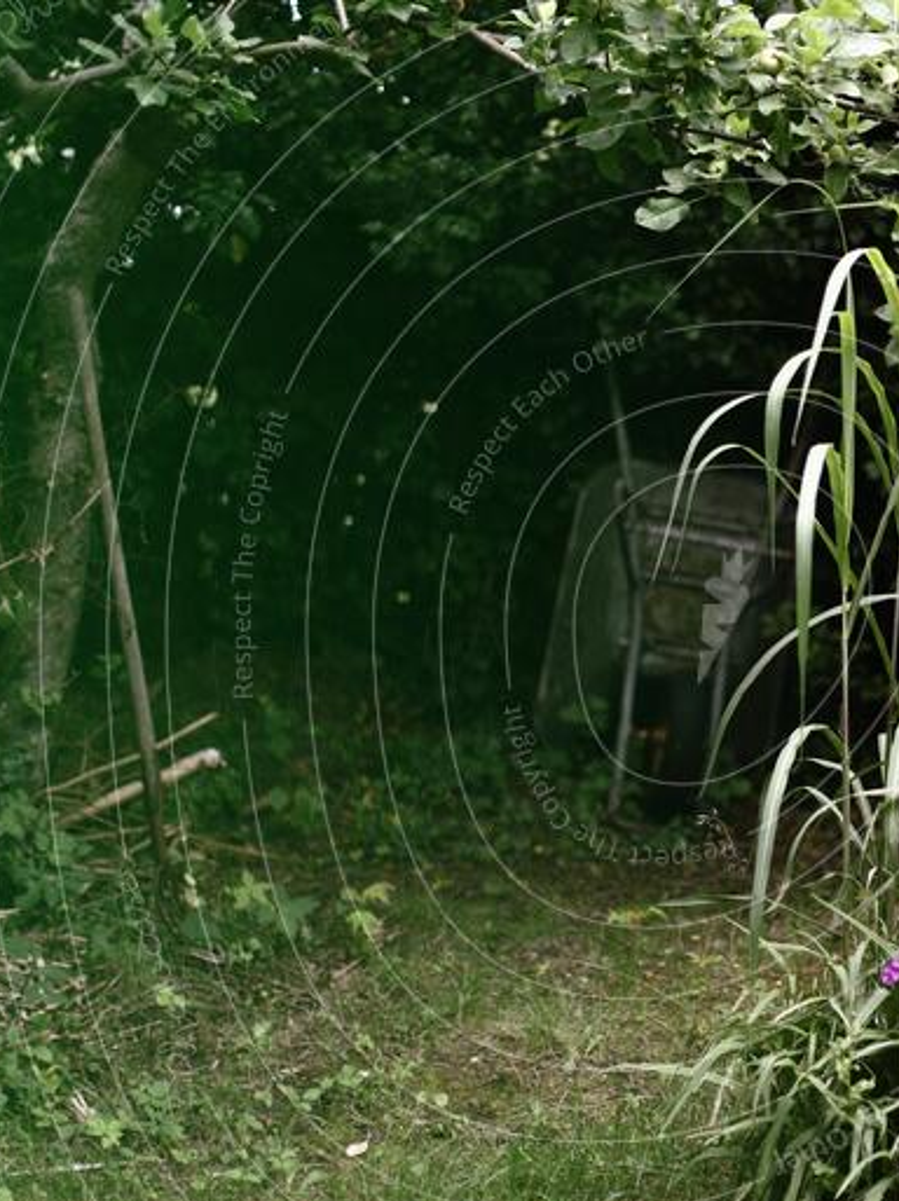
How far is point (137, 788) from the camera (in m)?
3.010
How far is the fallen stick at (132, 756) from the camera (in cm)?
296.9
